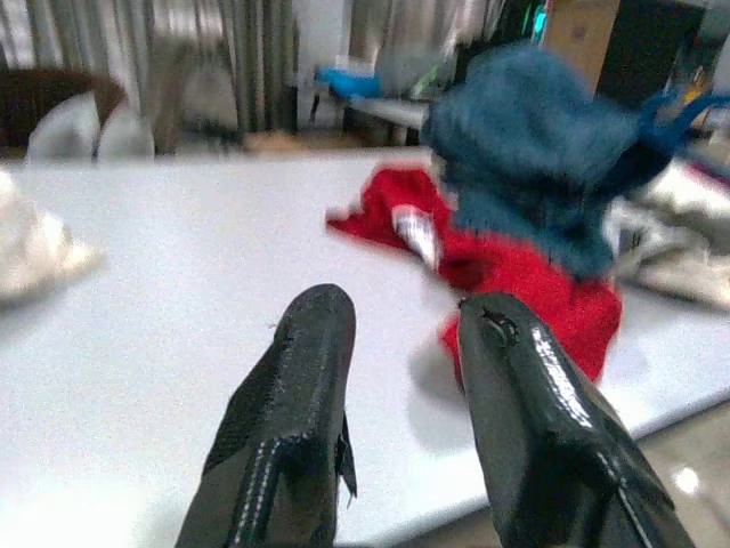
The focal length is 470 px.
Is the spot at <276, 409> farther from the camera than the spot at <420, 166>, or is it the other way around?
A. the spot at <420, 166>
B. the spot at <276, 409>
A

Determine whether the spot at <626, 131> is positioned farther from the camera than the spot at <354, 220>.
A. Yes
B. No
B

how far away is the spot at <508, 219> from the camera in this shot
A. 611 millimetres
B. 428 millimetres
B

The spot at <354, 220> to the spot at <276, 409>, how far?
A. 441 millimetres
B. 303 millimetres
A

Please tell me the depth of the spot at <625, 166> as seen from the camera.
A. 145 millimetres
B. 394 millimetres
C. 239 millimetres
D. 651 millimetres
B

